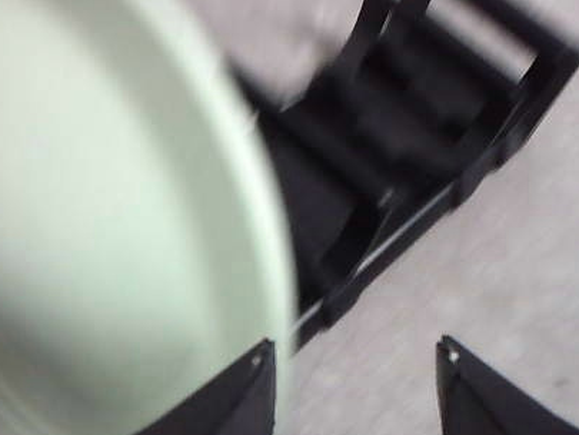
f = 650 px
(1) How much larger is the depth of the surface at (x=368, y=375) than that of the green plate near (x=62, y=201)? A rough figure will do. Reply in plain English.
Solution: The surface at (x=368, y=375) is 0.10 m farther back.
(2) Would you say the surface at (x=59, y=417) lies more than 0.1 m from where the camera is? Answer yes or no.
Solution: Yes.
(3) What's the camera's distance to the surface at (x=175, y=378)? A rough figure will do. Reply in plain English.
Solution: Somewhere near 0.20 m.
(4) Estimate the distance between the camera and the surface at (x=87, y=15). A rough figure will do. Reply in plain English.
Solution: It's 0.17 m away.
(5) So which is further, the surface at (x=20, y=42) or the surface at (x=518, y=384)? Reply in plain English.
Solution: The surface at (x=518, y=384), I'd say.
